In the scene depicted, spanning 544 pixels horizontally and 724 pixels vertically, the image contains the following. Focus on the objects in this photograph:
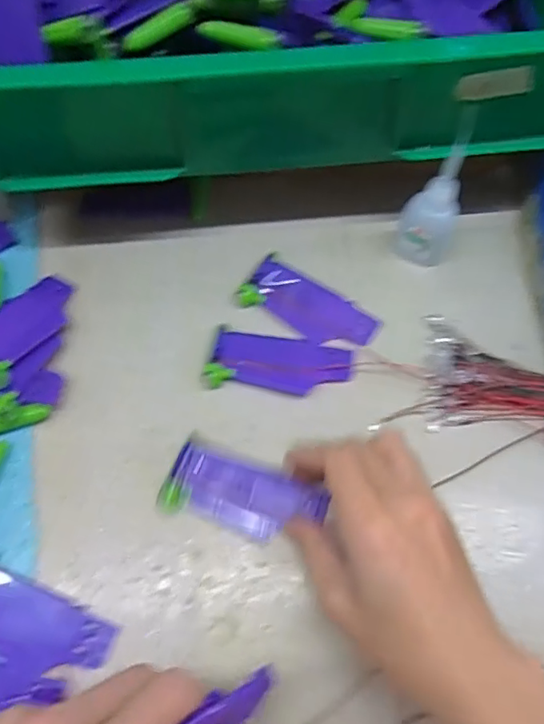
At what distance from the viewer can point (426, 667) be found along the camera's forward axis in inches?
8.93

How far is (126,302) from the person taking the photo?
1.200ft

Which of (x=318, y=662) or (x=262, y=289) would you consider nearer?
(x=318, y=662)

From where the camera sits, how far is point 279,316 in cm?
36.3

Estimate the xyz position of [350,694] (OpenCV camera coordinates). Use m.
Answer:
(0.039, 0.167, 0.280)

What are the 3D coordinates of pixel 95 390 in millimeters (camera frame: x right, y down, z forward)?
(-107, 17, 338)

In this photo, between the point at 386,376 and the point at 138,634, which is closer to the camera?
the point at 138,634

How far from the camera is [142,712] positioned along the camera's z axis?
0.681 ft

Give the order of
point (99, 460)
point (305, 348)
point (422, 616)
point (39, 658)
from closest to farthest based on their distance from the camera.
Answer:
point (422, 616) → point (39, 658) → point (99, 460) → point (305, 348)

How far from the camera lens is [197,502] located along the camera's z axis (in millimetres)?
311

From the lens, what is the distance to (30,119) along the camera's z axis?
31.1cm

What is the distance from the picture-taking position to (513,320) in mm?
366

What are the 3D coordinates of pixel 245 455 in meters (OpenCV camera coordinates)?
(-0.016, 0.054, 0.325)

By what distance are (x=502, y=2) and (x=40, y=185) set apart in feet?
0.951

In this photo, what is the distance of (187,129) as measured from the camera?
1.141ft

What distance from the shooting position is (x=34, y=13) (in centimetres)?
28.6

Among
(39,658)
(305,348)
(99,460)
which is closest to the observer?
(39,658)

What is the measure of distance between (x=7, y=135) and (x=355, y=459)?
0.840ft

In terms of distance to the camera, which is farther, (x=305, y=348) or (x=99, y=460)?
(x=305, y=348)

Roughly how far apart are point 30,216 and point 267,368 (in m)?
0.201

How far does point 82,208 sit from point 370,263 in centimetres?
20.9

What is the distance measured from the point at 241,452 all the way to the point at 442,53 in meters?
0.237

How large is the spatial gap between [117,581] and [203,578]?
46mm
